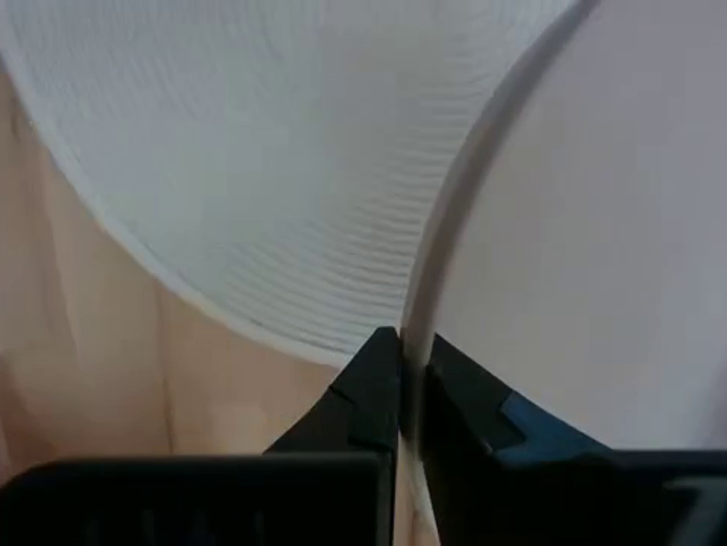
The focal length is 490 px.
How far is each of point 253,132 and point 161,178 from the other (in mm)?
46

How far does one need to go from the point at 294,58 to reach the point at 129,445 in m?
0.211

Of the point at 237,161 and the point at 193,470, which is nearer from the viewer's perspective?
the point at 193,470

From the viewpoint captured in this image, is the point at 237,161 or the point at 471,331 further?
the point at 237,161

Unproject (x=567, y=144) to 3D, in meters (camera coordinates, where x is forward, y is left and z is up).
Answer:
(0.110, -0.046, 0.029)

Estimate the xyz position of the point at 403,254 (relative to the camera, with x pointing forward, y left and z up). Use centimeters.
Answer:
(23.9, -1.9, 0.9)

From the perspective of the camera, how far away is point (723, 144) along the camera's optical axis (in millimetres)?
128

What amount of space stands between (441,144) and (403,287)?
0.229 feet

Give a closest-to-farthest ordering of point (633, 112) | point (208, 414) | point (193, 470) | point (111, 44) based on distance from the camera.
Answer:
point (193, 470), point (633, 112), point (111, 44), point (208, 414)

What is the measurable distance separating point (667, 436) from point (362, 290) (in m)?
0.138

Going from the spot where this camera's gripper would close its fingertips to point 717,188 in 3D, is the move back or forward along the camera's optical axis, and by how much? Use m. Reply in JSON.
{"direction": "forward", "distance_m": 0.024}

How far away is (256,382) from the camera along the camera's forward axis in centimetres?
25.5

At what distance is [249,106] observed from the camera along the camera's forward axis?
0.706 feet

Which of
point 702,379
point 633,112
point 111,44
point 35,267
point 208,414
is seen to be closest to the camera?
point 633,112

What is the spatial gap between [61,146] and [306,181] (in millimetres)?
107

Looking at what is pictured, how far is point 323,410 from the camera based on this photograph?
0.069 meters

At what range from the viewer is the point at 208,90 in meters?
0.212

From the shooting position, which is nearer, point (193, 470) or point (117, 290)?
point (193, 470)

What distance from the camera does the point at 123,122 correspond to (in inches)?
8.43

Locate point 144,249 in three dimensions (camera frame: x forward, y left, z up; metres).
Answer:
(0.230, 0.102, 0.011)

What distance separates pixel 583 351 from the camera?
0.134m

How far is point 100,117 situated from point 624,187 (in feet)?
0.674

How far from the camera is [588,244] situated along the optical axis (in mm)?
124

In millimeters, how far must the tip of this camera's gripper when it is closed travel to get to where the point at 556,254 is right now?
44

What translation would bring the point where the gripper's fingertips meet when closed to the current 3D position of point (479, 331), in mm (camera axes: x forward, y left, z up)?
(9, -16, 5)

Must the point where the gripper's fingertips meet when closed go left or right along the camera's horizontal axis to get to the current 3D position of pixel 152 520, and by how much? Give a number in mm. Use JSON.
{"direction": "left", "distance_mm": 27}

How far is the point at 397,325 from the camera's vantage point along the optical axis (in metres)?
0.248
